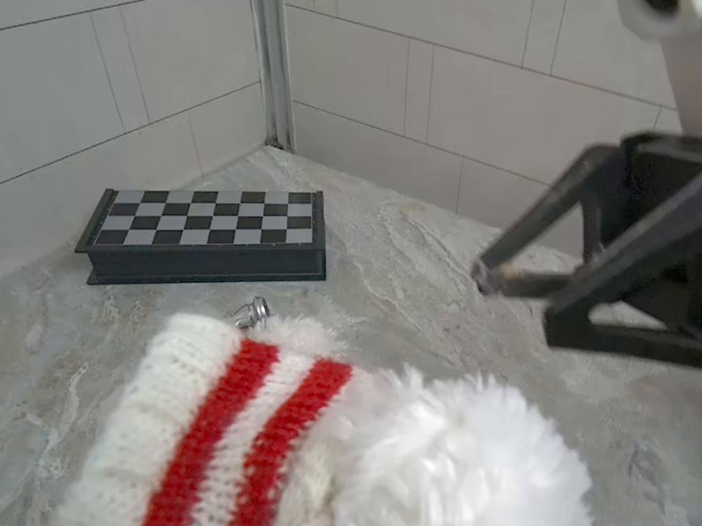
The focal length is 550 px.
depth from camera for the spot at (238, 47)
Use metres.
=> Its depth is about 0.87 m.
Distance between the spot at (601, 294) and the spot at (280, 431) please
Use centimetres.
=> I get 12 cm.
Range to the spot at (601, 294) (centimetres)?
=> 17 cm or so.
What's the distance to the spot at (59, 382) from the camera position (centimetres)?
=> I'd say 52 cm.
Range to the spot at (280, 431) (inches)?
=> Its depth is about 4 in.
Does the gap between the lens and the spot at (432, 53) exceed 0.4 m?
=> Yes.
